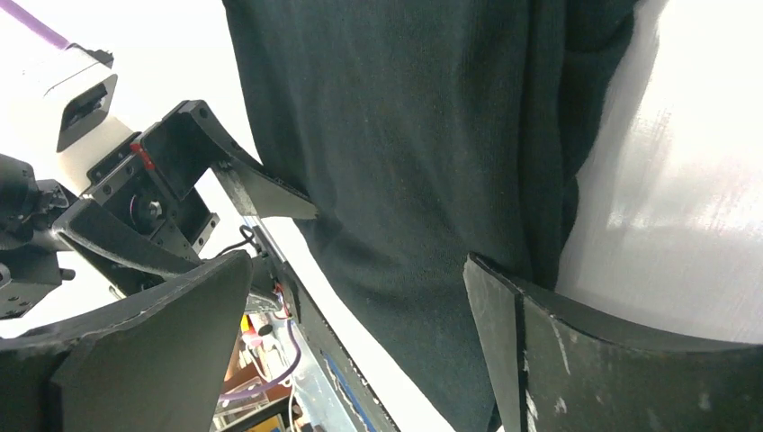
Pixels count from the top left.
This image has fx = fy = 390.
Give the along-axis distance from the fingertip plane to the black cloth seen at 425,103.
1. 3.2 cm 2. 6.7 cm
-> 1.
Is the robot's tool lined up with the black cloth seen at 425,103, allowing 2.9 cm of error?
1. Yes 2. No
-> 2.
